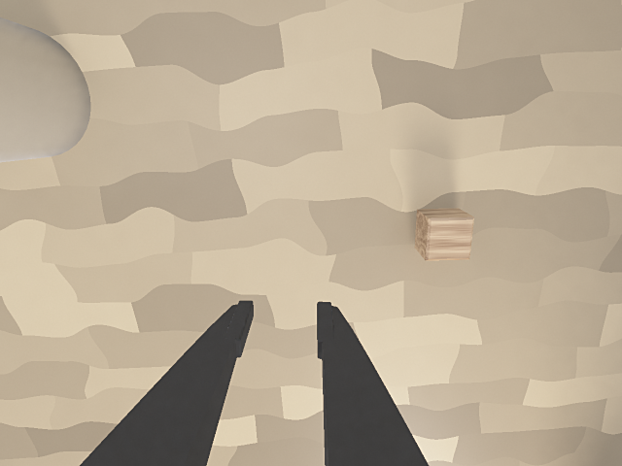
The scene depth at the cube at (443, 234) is 186 mm.
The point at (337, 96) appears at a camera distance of 189 mm.
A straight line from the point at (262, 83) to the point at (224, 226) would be 85 mm long.
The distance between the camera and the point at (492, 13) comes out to 177 mm.
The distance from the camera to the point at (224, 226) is 212 mm.
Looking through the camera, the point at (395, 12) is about 177 mm away.
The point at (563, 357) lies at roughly 236 mm from the camera.
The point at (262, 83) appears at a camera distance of 188 mm.
